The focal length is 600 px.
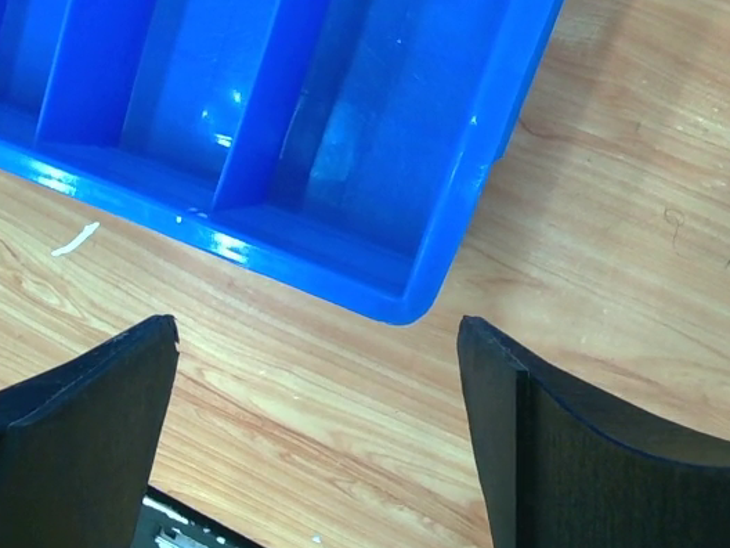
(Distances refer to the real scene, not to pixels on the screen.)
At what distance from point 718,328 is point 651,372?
3.3 cm

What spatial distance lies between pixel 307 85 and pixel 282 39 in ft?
0.145

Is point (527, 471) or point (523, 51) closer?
point (527, 471)

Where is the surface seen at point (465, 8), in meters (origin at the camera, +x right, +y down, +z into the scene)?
(0.043, -0.115, 0.255)

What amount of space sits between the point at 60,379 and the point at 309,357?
0.202 meters

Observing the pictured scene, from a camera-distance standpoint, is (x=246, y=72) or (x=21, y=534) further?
(x=246, y=72)

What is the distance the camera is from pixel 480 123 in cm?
18.5

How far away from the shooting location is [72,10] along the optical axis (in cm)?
22.6

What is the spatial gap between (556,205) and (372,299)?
0.113 m

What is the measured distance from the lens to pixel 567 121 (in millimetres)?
259

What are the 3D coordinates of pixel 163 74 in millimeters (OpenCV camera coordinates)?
(-98, -98, 282)

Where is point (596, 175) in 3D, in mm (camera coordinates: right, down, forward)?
(100, -43, 260)

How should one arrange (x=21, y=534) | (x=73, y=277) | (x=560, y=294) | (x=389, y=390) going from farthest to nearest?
(x=73, y=277)
(x=389, y=390)
(x=560, y=294)
(x=21, y=534)

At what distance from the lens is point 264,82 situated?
22.7cm

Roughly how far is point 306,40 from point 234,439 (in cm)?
20.1

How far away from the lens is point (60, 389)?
9.4 centimetres

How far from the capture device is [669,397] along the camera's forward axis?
0.270 m

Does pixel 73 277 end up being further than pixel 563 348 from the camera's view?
Yes

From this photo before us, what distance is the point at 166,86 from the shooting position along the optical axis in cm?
28.3

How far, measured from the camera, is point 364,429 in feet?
0.978

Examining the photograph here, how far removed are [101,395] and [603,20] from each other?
244mm

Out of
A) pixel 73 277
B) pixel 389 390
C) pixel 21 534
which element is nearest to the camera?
pixel 21 534

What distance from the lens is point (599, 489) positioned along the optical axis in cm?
7.0
